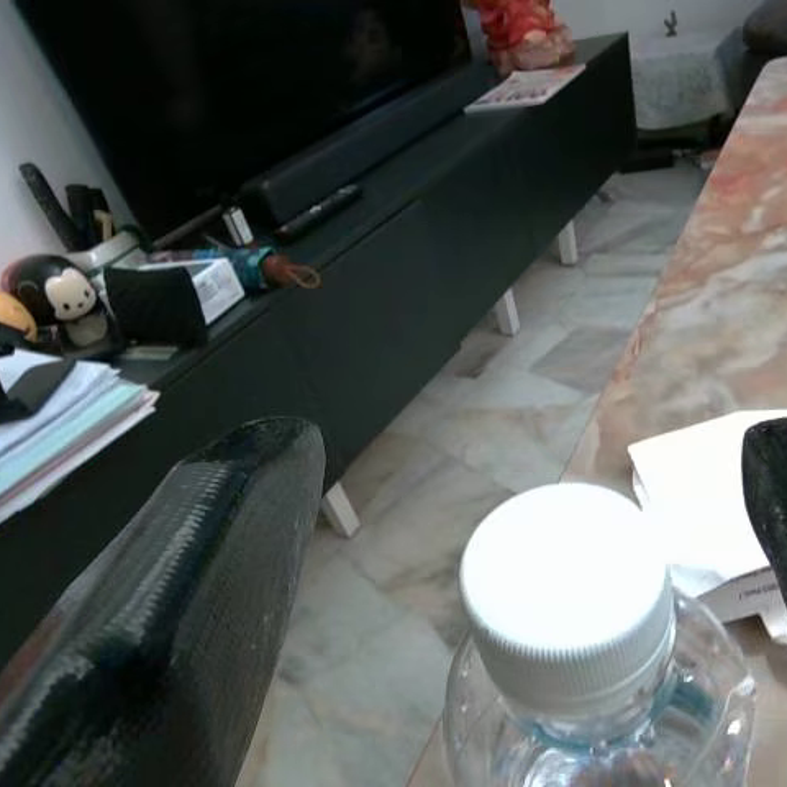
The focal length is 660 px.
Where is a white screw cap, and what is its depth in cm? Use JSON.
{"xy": [566, 581], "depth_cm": 8.6}
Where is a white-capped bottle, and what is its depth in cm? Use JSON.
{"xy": [595, 679], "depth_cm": 8.1}
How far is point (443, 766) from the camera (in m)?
0.202
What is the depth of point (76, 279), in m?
0.959
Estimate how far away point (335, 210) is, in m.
1.095
